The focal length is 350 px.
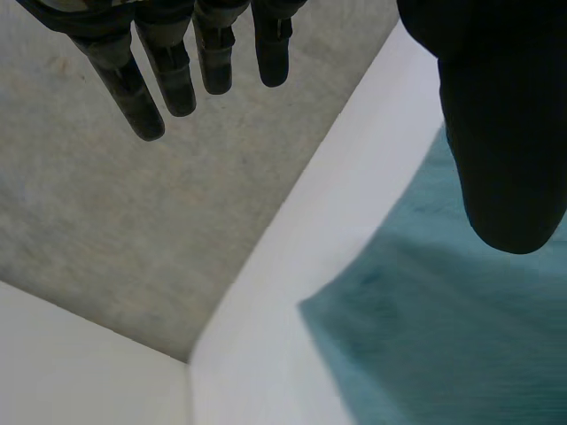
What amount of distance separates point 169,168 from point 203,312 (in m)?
0.26

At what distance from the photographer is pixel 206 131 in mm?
581

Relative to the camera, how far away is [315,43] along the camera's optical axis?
2.034 feet

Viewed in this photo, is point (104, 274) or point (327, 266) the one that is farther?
point (104, 274)

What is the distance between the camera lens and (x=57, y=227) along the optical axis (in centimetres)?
53.1

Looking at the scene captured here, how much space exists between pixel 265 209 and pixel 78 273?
319 millimetres

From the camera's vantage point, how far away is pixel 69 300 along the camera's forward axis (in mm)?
548

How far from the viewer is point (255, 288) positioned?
524mm

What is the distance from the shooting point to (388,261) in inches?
12.20

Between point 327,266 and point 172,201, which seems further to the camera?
point 172,201

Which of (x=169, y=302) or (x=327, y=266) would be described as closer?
(x=327, y=266)

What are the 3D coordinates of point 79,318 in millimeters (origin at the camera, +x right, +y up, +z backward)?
(-317, -159, -534)

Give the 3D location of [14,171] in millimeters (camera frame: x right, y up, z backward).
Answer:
(-396, 65, -506)

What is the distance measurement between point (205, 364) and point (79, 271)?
24.8 centimetres

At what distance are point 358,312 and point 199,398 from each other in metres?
0.30

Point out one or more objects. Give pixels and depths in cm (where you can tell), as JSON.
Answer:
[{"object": "towel", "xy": [461, 336]}, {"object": "table", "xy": [292, 293], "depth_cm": 41.8}]

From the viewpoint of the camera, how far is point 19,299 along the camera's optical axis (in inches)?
19.26

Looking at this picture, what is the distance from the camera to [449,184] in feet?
0.99
